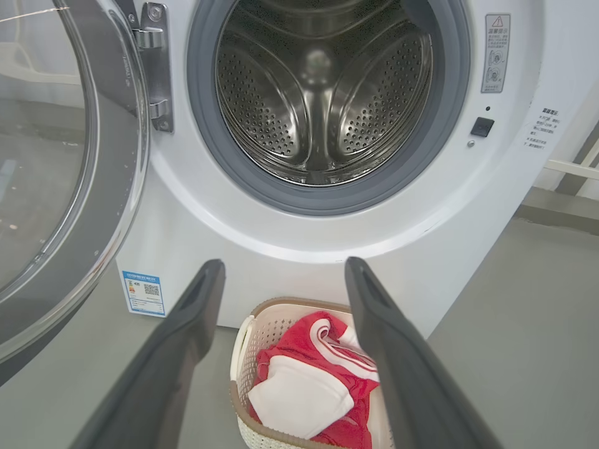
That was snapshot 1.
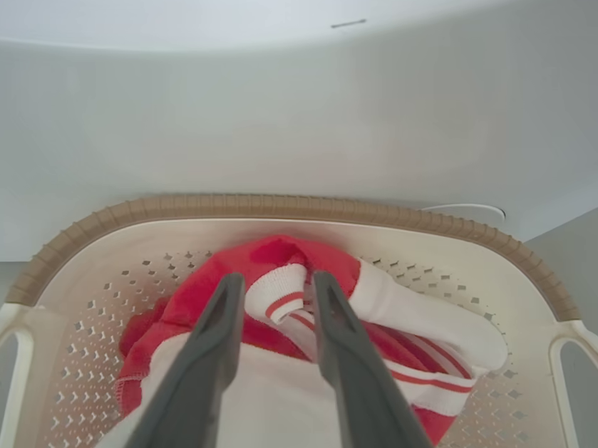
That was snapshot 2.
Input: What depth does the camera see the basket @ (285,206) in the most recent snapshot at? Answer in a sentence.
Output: The image puts the basket @ (285,206) in the most recent snapshot at a depth of 0.197 m.
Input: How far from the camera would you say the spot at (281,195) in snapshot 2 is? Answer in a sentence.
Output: The camera sees the spot at (281,195) in snapshot 2 at a depth of 0.198 m.
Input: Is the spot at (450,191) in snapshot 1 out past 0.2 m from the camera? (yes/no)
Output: Yes
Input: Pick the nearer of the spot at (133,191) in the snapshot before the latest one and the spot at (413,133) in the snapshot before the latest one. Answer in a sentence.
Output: Weighing the spot at (133,191) in the snapshot before the latest one against the spot at (413,133) in the snapshot before the latest one for camera distance, the nearer is the spot at (133,191) in the snapshot before the latest one.
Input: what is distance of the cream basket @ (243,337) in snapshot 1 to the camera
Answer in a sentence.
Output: The range from the camera to the cream basket @ (243,337) in snapshot 1 is 0.441 m.
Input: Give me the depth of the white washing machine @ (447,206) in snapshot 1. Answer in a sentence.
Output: The depth of the white washing machine @ (447,206) in snapshot 1 is 0.440 m.
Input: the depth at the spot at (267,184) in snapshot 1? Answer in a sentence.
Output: The camera sees the spot at (267,184) in snapshot 1 at a depth of 0.440 m.
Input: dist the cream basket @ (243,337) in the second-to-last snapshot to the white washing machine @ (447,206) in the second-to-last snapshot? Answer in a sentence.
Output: From the cream basket @ (243,337) in the second-to-last snapshot to the white washing machine @ (447,206) in the second-to-last snapshot it is 0.348 m.
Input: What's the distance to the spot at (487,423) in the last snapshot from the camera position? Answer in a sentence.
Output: The distance between the lens and the spot at (487,423) in the last snapshot is 0.211 m.
